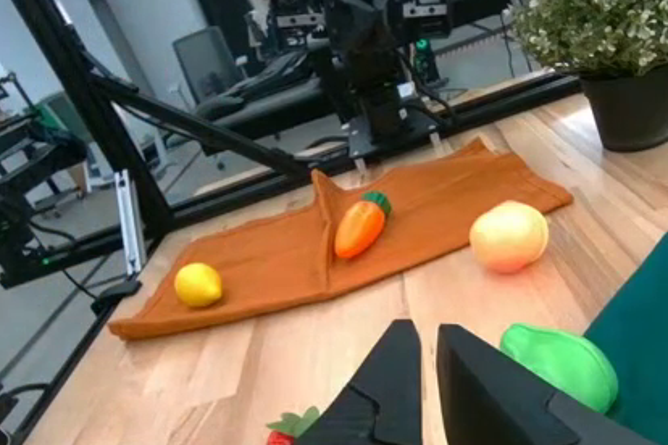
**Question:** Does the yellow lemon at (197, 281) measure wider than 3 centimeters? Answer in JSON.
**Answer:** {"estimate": true}

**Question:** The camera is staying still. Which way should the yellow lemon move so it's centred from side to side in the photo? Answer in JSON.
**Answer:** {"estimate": "right"}

